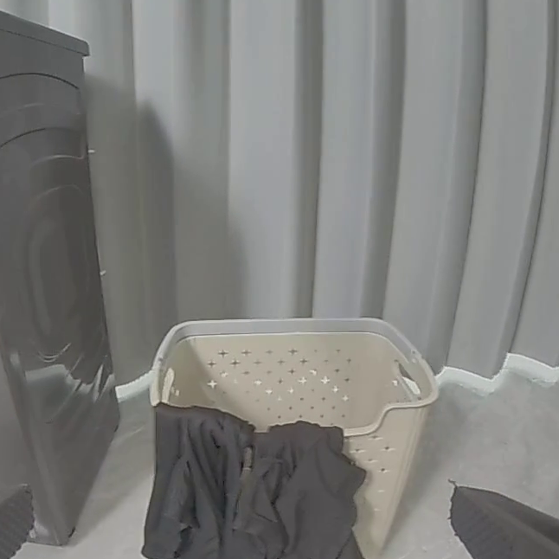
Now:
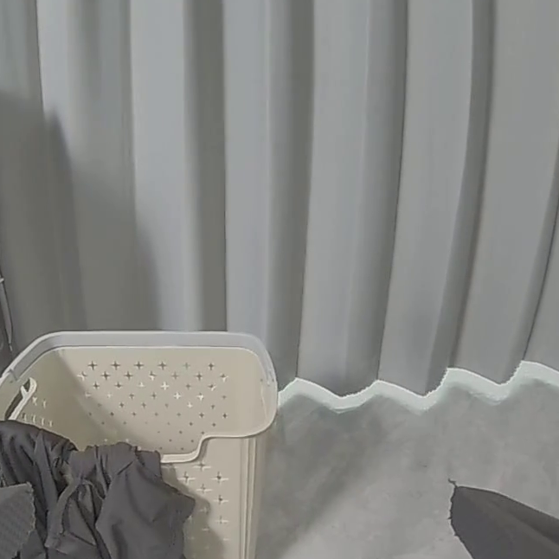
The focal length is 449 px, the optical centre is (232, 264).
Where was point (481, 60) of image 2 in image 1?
[550, 72]
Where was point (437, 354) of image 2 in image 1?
[503, 341]
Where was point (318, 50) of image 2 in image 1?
[408, 57]
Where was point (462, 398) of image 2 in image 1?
[522, 382]
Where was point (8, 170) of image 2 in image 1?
[103, 162]
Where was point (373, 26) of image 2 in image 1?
[461, 38]
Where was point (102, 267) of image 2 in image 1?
[196, 260]
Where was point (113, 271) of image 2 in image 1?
[206, 264]
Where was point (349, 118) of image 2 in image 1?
[437, 122]
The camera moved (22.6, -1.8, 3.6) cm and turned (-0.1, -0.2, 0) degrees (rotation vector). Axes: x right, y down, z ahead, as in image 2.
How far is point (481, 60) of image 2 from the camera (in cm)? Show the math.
Same point in image 1: (550, 72)
Lens distortion: too large to triangulate
Depth ≈ 85.1 cm
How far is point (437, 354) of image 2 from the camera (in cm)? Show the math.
Same point in image 1: (503, 341)
Lens distortion: too large to triangulate
Depth ≈ 107.1 cm
